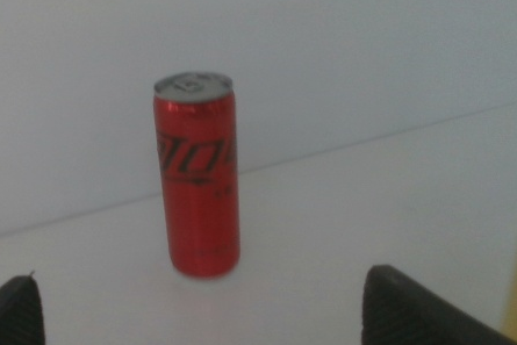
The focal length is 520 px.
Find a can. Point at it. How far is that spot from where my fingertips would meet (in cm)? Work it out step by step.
Where the fingertips would meet: at (206, 304), depth ~ 11.9 cm
Can: at (199, 175), depth ~ 33.4 cm
Ahead = object depth - fingertip depth = 33.4 - 11.9 = 21.5 cm
Right of the fingertips ~ 0.2 cm
Down from the fingertips ~ -3.0 cm
Total distance = sqrt(ahead**2 + right**2 + down**2) = sqrt(21.5**2 + 0.2**2 + (-3.0)**2) = 21.7 cm
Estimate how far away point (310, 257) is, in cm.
42.2
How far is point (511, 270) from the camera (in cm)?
39.5
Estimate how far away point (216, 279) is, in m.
0.404
